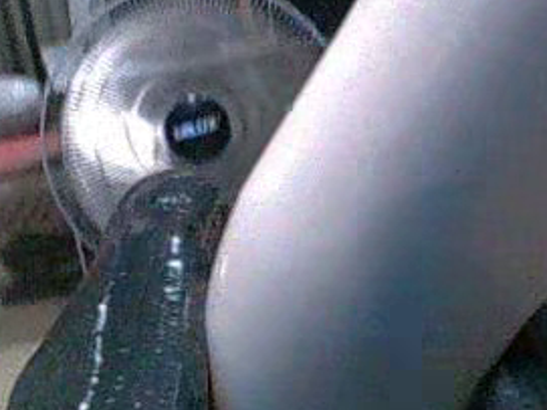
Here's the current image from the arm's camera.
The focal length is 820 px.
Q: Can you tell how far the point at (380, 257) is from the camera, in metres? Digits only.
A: 0.060
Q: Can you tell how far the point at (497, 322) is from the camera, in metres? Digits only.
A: 0.063
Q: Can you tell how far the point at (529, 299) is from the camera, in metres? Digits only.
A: 0.064
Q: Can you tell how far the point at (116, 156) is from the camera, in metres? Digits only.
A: 1.096
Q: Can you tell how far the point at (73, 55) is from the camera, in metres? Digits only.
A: 1.115
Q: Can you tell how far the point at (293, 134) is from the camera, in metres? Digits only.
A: 0.064
